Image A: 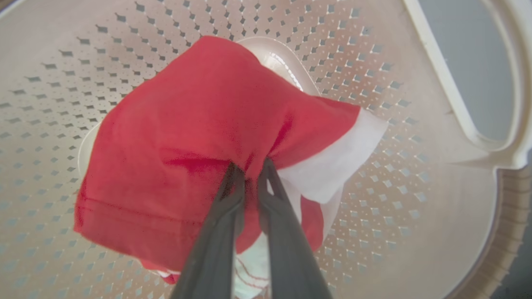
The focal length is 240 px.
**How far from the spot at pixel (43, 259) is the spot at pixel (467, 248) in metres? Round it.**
0.27

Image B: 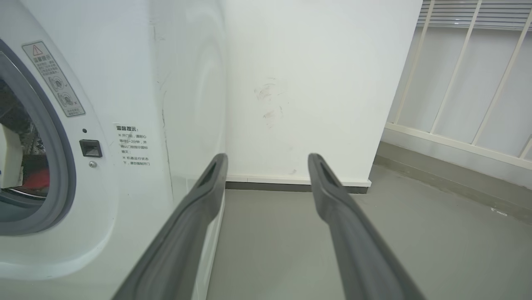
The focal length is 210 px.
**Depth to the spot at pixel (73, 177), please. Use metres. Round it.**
0.26

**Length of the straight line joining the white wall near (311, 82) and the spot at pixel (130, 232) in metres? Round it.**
0.77

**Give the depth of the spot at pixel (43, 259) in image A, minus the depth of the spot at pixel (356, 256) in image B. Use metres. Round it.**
0.09

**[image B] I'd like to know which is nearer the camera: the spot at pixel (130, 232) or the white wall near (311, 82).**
spot at pixel (130, 232)

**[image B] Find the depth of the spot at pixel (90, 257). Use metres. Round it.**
0.31

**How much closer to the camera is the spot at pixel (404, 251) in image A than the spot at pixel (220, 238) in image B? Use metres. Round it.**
0.57

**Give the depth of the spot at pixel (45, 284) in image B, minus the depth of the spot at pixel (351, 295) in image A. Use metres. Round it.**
0.17

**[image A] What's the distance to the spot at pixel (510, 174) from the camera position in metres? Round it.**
0.12

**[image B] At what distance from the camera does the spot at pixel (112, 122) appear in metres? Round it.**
0.21

